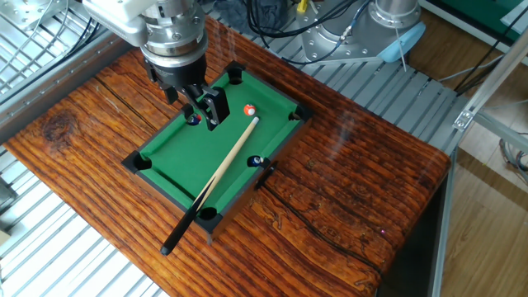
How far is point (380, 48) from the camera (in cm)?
88.4
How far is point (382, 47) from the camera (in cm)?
87.9
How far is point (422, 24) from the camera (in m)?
0.855
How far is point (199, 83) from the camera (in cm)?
54.3
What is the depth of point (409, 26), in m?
0.830
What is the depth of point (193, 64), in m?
0.510
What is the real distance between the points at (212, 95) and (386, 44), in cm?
51.0
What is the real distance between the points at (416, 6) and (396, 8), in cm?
4.1
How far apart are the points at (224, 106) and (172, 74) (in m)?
0.094
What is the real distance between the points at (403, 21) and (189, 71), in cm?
53.3
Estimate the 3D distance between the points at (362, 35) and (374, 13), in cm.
7.3
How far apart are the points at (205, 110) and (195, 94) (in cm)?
3.1
